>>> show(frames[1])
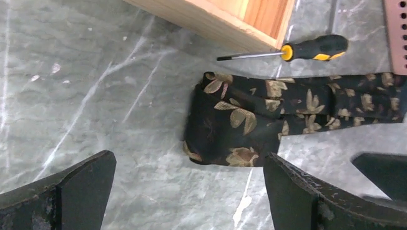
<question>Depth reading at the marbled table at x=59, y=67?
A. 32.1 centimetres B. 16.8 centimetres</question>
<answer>B</answer>
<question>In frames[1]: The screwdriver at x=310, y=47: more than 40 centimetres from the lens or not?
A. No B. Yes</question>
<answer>A</answer>
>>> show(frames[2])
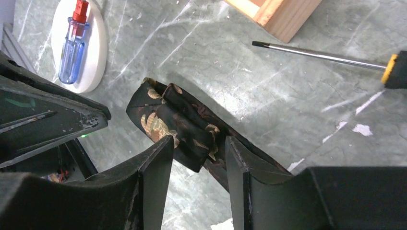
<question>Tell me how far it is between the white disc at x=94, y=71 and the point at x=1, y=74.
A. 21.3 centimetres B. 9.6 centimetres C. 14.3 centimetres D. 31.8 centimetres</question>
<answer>B</answer>
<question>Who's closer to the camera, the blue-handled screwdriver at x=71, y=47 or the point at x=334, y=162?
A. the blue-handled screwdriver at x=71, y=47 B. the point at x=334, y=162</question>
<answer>B</answer>
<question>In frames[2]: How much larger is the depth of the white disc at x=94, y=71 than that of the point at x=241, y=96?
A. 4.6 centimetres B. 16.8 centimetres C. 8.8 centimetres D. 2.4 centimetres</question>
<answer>C</answer>
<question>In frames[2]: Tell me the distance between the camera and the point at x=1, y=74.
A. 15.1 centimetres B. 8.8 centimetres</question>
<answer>A</answer>
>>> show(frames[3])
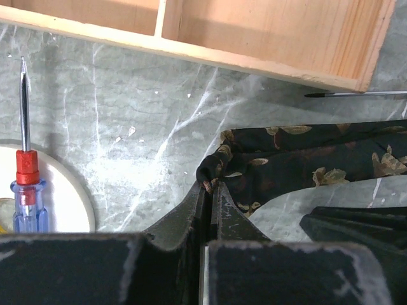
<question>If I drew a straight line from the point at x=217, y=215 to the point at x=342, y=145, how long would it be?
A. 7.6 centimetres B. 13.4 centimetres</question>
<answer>B</answer>
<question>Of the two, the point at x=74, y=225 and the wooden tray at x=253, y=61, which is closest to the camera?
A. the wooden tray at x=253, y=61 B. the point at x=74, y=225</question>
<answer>A</answer>
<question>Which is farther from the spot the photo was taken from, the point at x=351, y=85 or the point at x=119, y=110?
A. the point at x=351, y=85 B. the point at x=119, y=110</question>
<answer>B</answer>
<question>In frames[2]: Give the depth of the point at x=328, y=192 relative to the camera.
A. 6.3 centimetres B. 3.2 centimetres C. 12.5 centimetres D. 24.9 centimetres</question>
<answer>B</answer>
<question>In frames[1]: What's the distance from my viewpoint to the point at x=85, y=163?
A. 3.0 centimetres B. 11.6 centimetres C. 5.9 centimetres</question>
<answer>B</answer>
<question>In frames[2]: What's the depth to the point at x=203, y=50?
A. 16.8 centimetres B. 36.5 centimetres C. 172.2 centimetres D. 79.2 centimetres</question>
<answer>A</answer>
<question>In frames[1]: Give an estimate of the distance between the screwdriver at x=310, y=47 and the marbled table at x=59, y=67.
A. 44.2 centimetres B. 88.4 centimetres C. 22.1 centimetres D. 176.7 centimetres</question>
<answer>C</answer>
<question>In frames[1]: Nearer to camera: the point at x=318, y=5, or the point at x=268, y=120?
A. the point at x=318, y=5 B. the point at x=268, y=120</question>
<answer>B</answer>
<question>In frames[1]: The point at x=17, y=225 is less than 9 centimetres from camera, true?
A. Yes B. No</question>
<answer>A</answer>
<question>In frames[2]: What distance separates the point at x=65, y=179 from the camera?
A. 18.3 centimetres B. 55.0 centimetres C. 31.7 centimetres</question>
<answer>C</answer>
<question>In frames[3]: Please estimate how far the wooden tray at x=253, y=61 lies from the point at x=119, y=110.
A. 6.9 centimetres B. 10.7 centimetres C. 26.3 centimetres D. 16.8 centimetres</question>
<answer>B</answer>
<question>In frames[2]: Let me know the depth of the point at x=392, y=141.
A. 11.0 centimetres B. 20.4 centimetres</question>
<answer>A</answer>
